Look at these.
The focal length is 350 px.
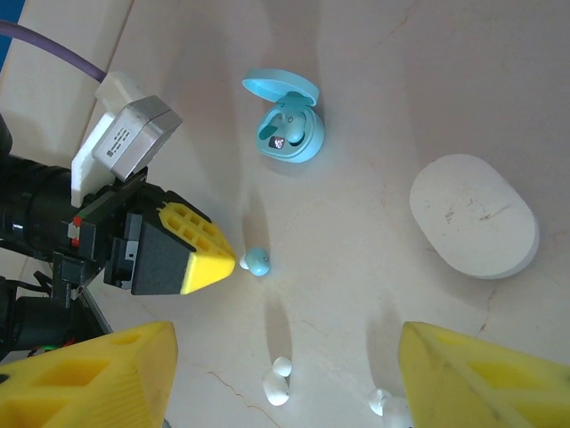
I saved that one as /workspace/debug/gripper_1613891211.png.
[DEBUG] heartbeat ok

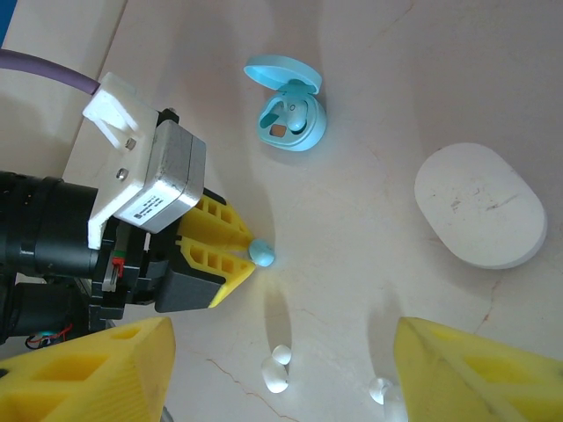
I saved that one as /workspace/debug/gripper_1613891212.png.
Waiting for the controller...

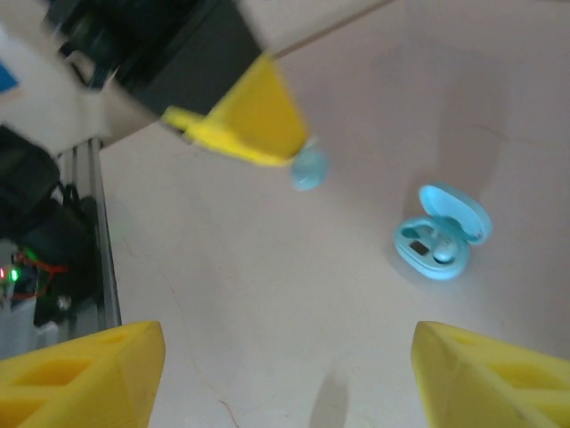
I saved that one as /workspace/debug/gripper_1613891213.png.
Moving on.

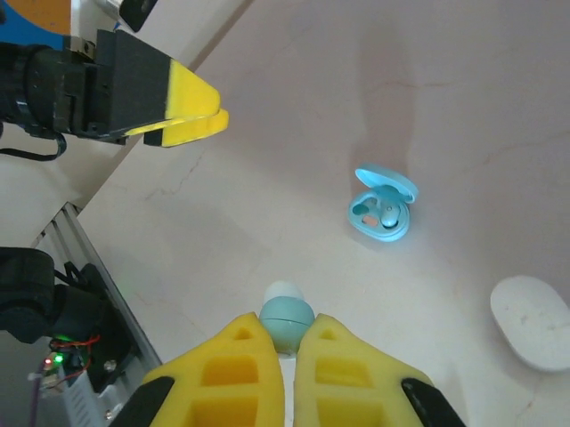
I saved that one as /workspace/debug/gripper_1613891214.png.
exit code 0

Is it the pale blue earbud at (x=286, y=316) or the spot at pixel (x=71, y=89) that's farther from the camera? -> The spot at pixel (x=71, y=89)
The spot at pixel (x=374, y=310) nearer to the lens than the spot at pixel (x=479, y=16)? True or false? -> True
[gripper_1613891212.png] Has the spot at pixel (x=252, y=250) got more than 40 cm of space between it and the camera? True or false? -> False
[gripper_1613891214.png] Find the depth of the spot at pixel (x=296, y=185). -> 40.5 cm
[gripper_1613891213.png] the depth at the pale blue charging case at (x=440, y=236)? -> 26.6 cm
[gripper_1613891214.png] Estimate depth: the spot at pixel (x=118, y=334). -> 42.6 cm
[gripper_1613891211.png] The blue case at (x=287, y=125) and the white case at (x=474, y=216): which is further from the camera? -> The blue case
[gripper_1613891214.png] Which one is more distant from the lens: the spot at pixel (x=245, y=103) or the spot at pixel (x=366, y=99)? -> The spot at pixel (x=245, y=103)
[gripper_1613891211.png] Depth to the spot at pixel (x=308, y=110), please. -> 23.9 cm
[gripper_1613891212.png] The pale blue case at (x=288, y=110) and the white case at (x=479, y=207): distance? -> 14.1 cm
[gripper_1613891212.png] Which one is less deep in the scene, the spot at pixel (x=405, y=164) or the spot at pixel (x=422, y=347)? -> The spot at pixel (x=422, y=347)
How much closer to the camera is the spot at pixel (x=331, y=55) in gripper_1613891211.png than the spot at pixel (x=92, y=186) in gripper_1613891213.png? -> 26.4 cm
